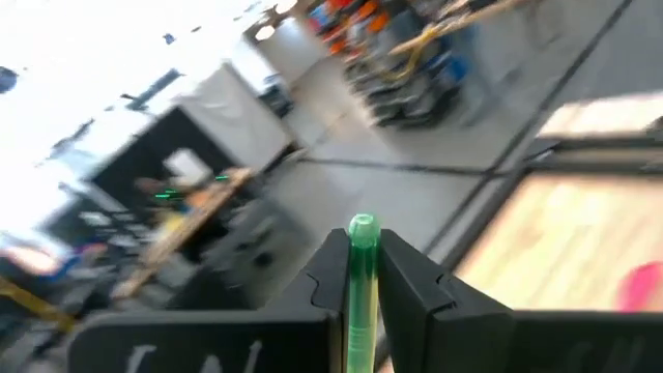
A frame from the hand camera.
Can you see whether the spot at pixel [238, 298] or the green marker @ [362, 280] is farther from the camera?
spot at pixel [238, 298]
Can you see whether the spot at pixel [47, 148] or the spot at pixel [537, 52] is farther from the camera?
spot at pixel [47, 148]
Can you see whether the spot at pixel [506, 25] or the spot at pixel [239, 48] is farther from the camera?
spot at pixel [239, 48]
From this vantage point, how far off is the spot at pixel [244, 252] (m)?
3.05
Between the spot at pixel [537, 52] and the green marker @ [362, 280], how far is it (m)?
3.37
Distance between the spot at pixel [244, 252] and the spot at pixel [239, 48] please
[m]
2.61
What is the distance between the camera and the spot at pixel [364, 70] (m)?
3.37
